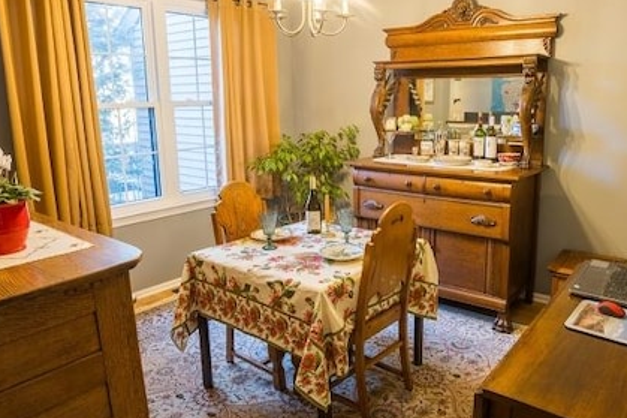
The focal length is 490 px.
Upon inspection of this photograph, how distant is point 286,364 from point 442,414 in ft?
2.93

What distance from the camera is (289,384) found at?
2.57m

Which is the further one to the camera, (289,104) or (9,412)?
(289,104)

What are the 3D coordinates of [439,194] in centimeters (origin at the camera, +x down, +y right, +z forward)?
(-10, 81, 310)

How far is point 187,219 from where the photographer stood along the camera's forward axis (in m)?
4.05

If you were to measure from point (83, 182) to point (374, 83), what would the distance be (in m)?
2.18

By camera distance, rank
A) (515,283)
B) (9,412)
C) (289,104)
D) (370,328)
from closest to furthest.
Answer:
1. (9,412)
2. (370,328)
3. (515,283)
4. (289,104)

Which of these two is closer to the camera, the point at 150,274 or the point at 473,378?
the point at 473,378

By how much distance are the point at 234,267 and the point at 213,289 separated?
0.66 feet

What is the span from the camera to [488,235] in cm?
292

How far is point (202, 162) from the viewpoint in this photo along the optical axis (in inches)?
162

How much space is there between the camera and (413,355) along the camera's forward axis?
8.75 feet

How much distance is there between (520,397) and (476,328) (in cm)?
206

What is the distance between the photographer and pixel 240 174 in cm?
408

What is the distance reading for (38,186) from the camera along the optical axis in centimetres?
314

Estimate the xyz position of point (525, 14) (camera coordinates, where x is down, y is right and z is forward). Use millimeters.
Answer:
(-1274, 1391, 3055)

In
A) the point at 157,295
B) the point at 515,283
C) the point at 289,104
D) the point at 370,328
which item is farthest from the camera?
the point at 289,104

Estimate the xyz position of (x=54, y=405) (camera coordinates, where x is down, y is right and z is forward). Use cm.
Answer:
(57, -74, 156)

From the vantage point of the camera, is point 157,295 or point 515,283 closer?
point 515,283

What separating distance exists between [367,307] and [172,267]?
233 cm

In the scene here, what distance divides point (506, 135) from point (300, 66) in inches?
79.0

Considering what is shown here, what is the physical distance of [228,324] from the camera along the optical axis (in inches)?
89.2

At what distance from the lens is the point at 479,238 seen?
3.00 m
